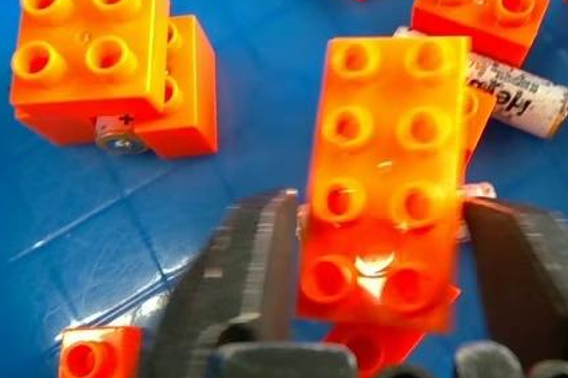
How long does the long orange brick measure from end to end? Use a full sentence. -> The physical length of the long orange brick comes to roughly 6.4 cm.
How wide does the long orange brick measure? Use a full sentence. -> Width-wise, the long orange brick comes in at 3.2 cm.
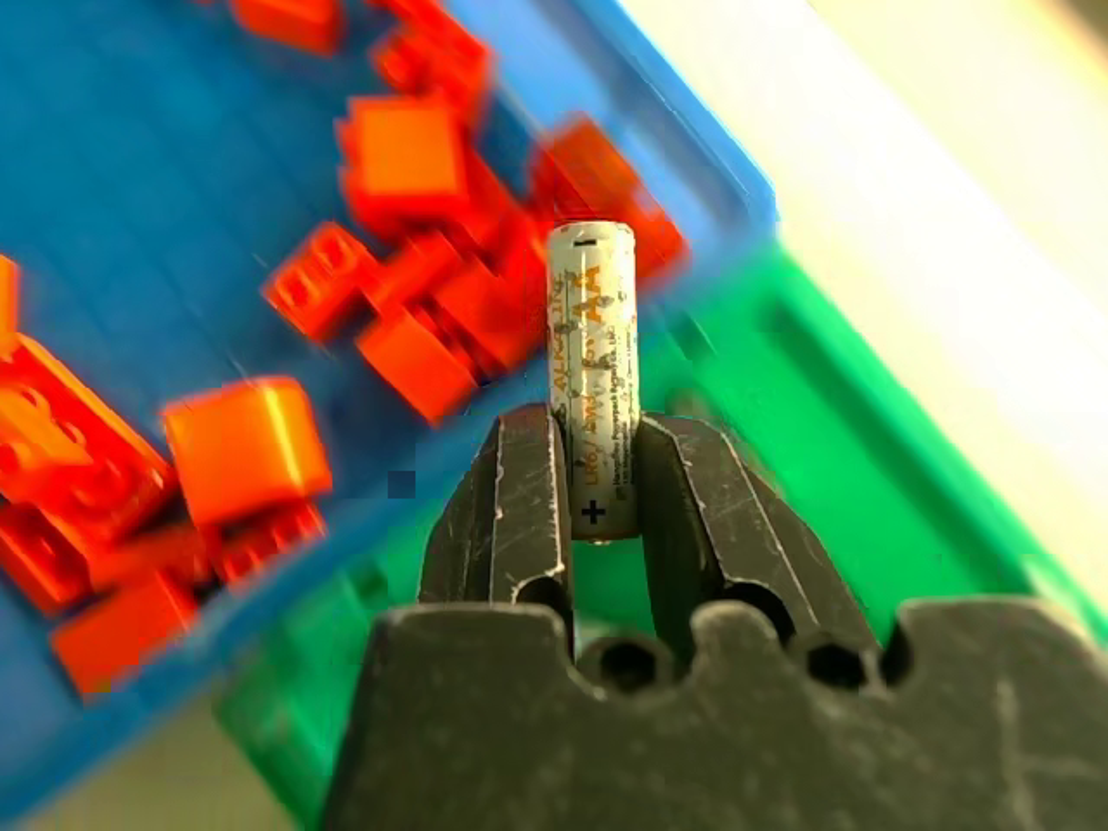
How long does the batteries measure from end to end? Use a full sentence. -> The physical length of the batteries comes to roughly 4.9 cm.
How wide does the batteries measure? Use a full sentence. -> Width-wise, the batteries comes in at 1.4 cm.
